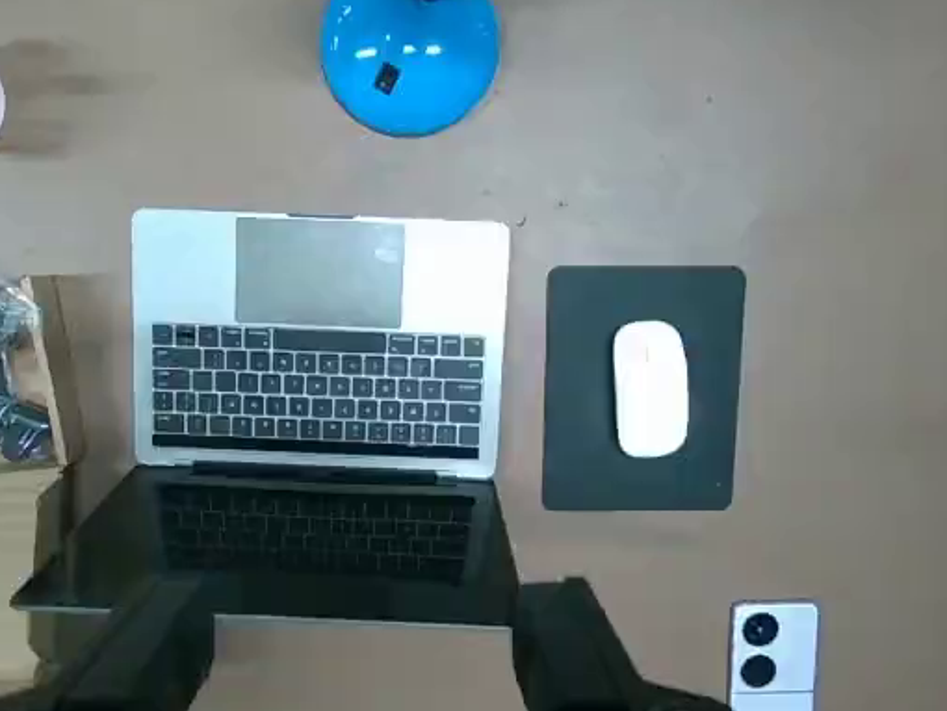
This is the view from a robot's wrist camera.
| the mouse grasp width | 6 centimetres. |
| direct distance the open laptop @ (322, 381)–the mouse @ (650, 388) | 27 centimetres. |
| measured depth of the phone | 63 centimetres. |
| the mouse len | 11 centimetres. |
